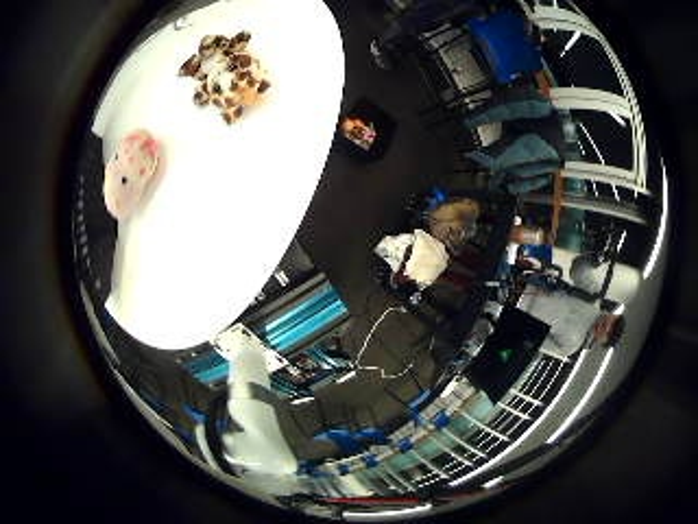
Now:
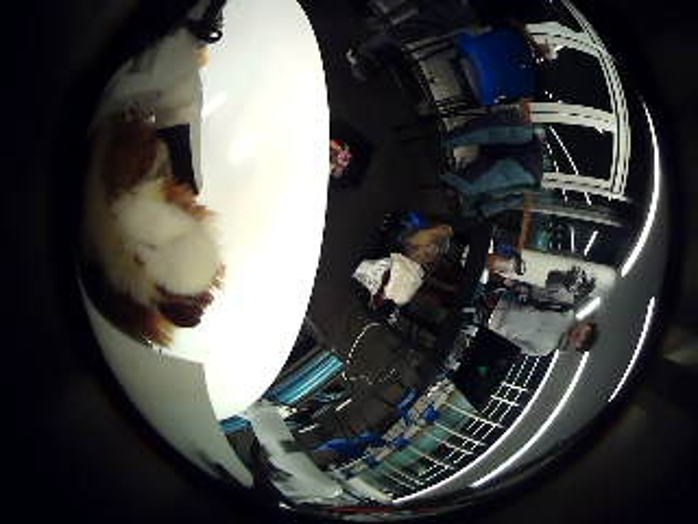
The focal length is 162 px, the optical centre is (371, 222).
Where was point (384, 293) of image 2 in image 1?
[406, 270]
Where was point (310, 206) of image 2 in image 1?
[324, 111]
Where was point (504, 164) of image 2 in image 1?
[527, 139]
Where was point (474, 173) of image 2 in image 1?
[497, 148]
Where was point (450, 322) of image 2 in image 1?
[471, 300]
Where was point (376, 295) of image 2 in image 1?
[397, 272]
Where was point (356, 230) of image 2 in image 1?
[380, 206]
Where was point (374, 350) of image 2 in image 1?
[392, 339]
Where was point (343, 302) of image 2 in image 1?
[363, 279]
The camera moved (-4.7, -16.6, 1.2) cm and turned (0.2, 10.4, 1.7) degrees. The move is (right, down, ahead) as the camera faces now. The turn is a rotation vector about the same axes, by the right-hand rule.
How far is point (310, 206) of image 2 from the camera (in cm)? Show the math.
Same point in image 1: (324, 111)
Lens distortion: too large to triangulate
Depth ≈ 20.9 cm
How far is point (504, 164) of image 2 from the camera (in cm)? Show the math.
Same point in image 1: (527, 139)
Lens distortion: too large to triangulate
Depth ≈ 77.3 cm
